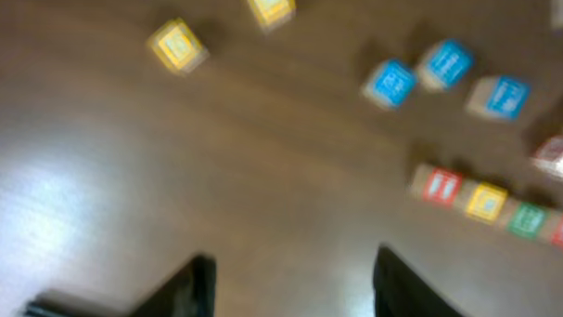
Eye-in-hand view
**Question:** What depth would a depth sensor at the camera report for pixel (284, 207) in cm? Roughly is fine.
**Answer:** 33 centimeters

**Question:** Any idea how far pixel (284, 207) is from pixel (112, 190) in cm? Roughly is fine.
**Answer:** 19 centimeters

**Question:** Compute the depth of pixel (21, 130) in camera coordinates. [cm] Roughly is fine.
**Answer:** 32 centimeters

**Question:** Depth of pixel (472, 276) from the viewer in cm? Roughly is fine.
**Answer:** 34 centimeters

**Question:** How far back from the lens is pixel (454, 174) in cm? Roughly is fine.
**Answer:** 29 centimeters

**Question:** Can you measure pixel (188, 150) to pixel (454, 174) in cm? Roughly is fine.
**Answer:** 27 centimeters

